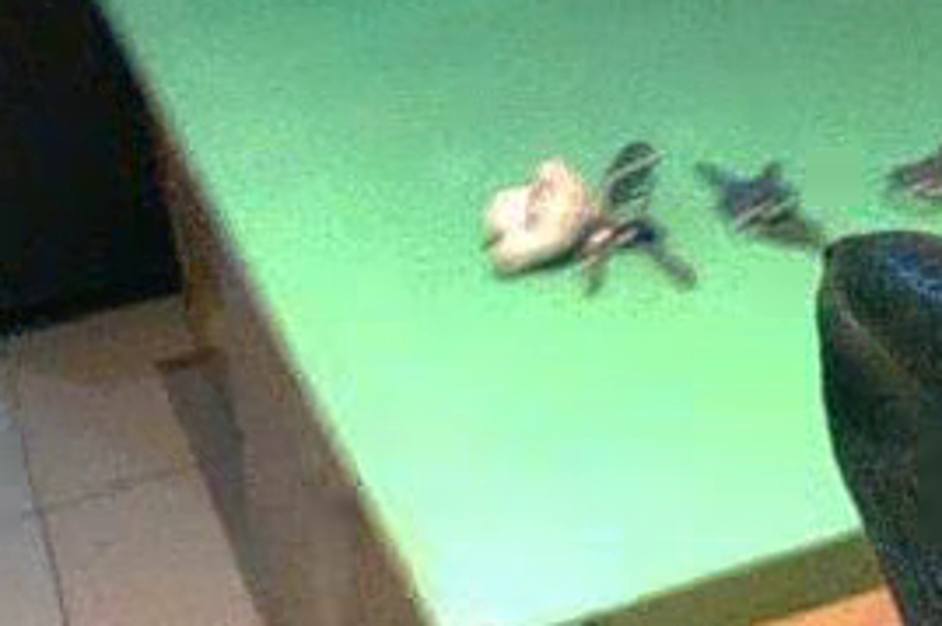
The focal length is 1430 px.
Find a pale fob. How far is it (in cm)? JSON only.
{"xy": [537, 222], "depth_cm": 52.5}
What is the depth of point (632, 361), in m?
0.478
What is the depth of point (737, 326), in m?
0.489
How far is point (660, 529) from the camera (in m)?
0.417
